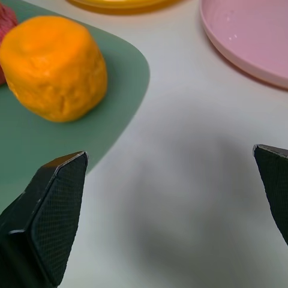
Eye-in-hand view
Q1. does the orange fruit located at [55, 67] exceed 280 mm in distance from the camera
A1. no

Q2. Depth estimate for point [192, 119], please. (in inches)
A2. 7.3 in

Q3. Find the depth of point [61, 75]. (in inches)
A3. 5.4 in

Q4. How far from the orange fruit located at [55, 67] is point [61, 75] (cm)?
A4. 0.5 cm

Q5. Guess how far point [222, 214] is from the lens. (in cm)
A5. 14.2 cm

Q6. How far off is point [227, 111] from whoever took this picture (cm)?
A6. 19.0 cm

